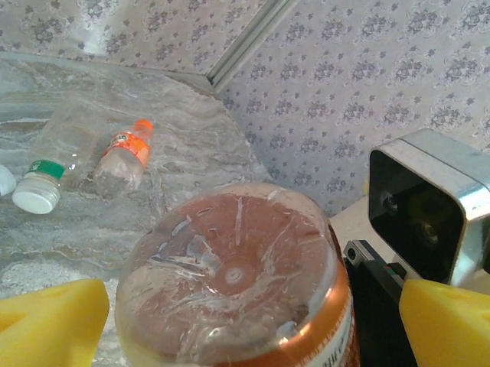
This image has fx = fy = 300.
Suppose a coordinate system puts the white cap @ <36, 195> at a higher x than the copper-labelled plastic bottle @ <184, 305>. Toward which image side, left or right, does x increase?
left
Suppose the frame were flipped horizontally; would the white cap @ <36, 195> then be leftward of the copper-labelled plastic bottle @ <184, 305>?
no
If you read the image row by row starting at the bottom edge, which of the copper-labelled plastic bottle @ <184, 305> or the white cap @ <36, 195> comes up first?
the copper-labelled plastic bottle
